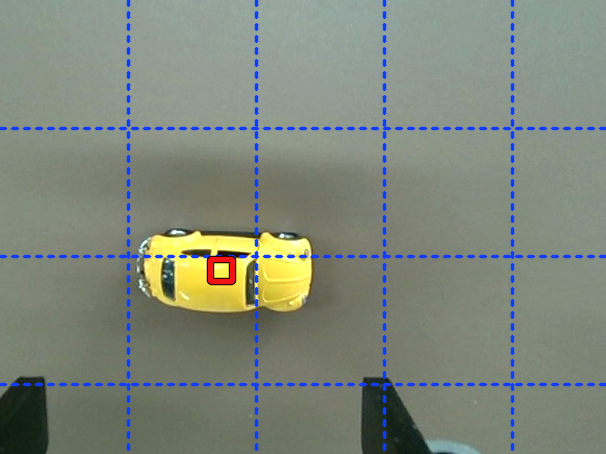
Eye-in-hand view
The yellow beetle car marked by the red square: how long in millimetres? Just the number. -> 112
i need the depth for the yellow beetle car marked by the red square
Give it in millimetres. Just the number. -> 315
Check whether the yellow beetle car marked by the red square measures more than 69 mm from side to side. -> no
